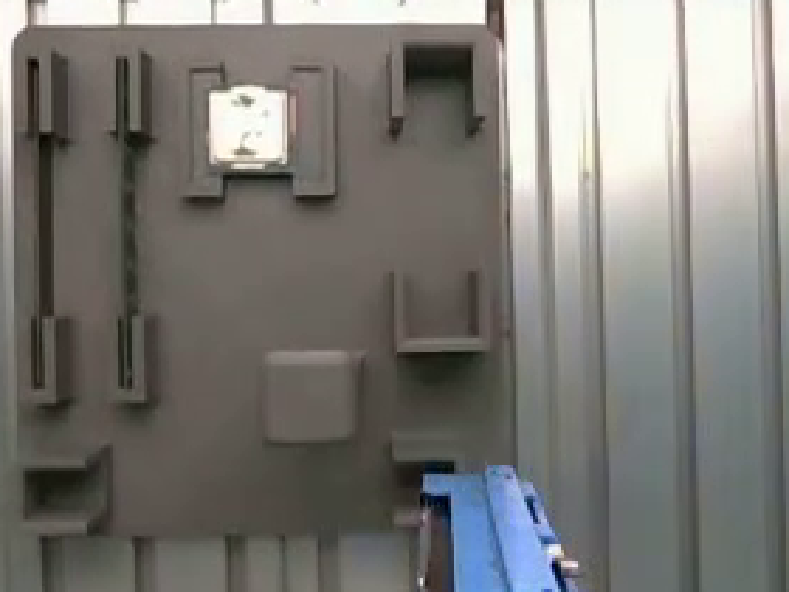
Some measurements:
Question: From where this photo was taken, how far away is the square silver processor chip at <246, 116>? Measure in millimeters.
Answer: 464 millimeters.

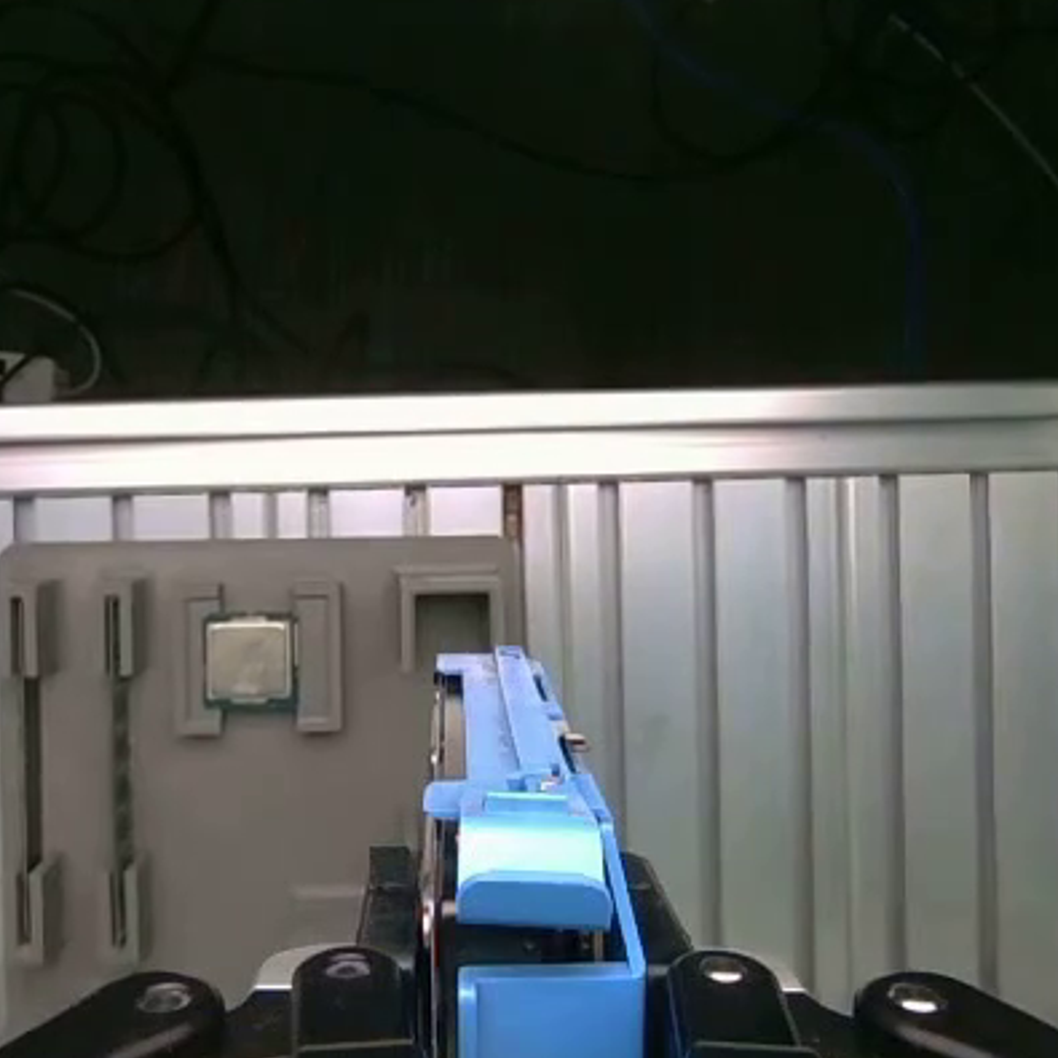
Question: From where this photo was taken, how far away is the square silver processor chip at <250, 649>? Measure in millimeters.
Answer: 413 millimeters.

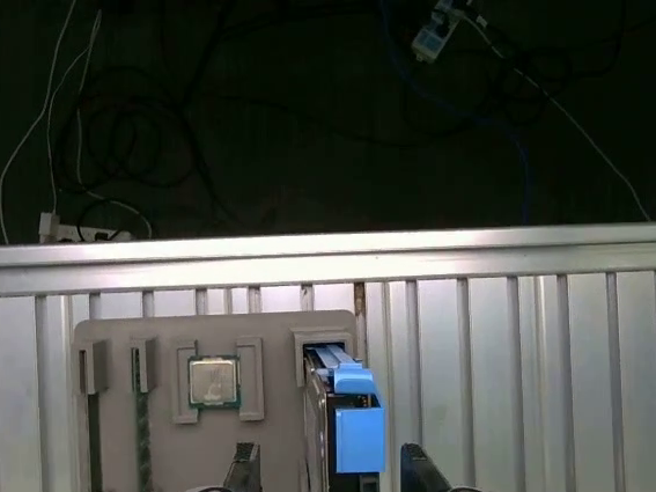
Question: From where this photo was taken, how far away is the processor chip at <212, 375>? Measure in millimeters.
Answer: 322 millimeters.

